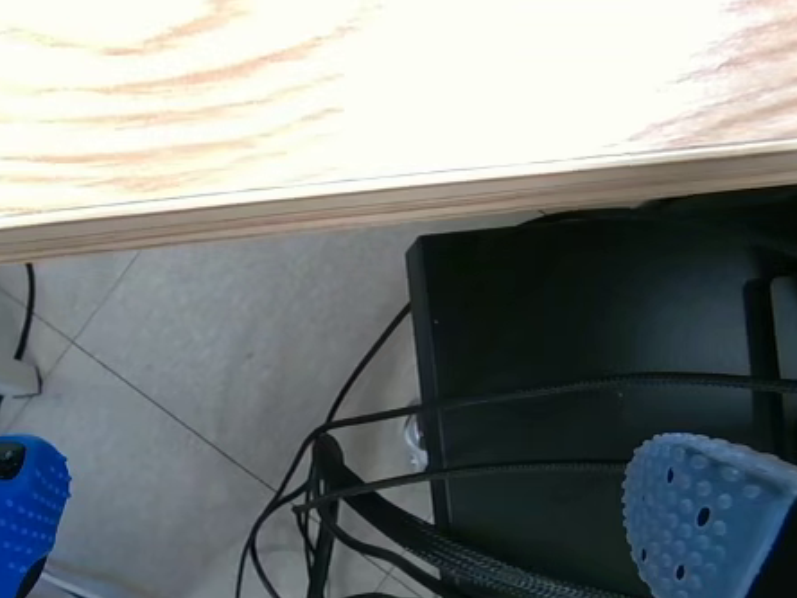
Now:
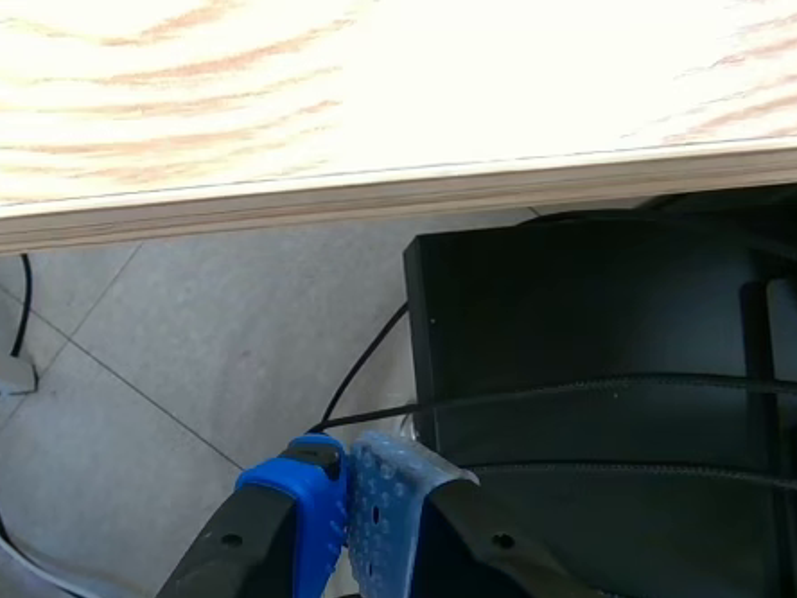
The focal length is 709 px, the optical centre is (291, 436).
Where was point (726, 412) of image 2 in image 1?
[731, 411]
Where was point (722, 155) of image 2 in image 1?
[728, 158]
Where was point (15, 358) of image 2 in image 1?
[18, 361]
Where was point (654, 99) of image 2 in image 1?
[659, 103]
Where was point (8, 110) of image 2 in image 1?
[11, 120]
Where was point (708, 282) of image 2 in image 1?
[712, 281]
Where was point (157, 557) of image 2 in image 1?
[161, 559]
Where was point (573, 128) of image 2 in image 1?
[578, 132]
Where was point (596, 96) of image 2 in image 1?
[601, 100]
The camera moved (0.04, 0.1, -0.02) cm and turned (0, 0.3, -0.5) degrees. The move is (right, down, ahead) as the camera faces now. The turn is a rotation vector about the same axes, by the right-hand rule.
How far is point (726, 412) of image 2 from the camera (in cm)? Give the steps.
In image 1: (731, 411)
Lens distortion: small
Without the rotation = (731, 411) rotated by (0, -0.3, 0.5) degrees = (726, 415)
Parallax in y = 415 - 412 = 3 px, too small to triangulate
Depth ≈ 31.9 cm
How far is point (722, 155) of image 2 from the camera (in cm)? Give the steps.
In image 1: (728, 158)
Lens distortion: small
Without the rotation = (728, 158) rotated by (0, -0.3, 0.5) degrees = (725, 163)
Parallax in y = 163 - 155 = 8 px, too small to triangulate
Depth ≈ 9.3 cm
